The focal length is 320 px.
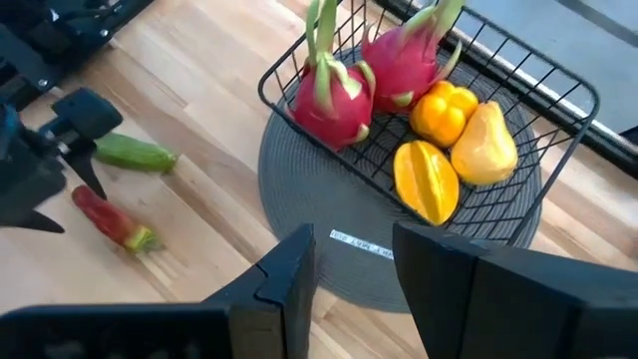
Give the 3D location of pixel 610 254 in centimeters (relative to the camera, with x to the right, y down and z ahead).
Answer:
(36.4, 9.4, 40.8)

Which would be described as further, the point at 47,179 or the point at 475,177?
the point at 475,177

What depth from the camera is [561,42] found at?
1.46m

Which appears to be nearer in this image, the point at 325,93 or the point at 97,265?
the point at 325,93

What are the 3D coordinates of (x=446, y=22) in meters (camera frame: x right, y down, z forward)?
(0.125, -0.164, 0.332)

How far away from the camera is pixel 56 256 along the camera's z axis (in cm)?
39.9

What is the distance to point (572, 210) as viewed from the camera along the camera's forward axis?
419 mm

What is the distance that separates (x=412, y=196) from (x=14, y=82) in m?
0.55

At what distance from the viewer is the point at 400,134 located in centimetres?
44.3

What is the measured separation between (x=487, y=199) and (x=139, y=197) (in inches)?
17.98

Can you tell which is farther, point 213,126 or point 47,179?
point 213,126

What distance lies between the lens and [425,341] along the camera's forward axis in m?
0.08

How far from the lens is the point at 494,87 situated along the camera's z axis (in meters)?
0.46

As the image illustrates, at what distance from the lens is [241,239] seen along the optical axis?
1.334 feet

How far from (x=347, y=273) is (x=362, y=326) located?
63 millimetres

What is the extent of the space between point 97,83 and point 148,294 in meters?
0.31

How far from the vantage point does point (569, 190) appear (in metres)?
0.43
